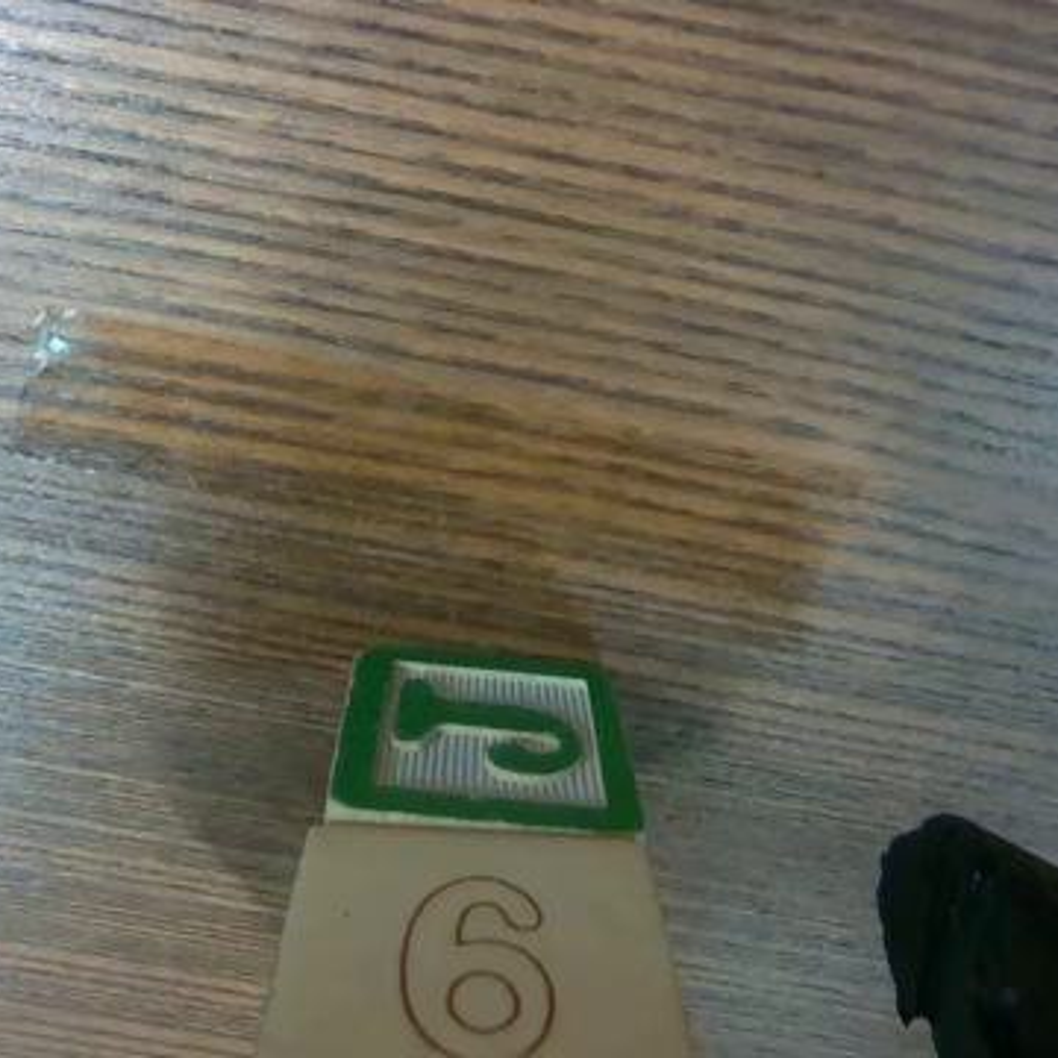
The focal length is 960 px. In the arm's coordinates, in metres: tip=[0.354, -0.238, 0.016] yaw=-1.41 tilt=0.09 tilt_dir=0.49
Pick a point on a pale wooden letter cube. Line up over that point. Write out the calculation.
Pale wooden letter cube: pixel (477, 941)
Spot straight below the gripper: (447, 731)
Offset right in the image ≈ 0.004 m
Offset up in the image ≈ 0.010 m (as if seen from straight overhead; perspective puts the point's pixel below the landing spot)
Image right, in the arm's axes = (cos(yaw), sin(yaw)) = (cos(-1.41), sin(-1.41)) = (0.160, -0.987)
Image up, in the arm's axes = (-sin(yaw), cos(yaw)) = (0.987, 0.160)
Move = offset right * image right + offset up * image up = 0.004 * (0.160, -0.987) + 0.010 * (0.987, 0.160) = (0.011, -0.002) m
Target = tip + move = (0.354, -0.238) + (0.011, -0.002) = (0.365, -0.240) m
Distance to move = sqrt(0.011^2 + (-0.002)^2) = 0.011 m
Lined up before moving (within 0.02 m)? 0.011 < 0.02, so yes
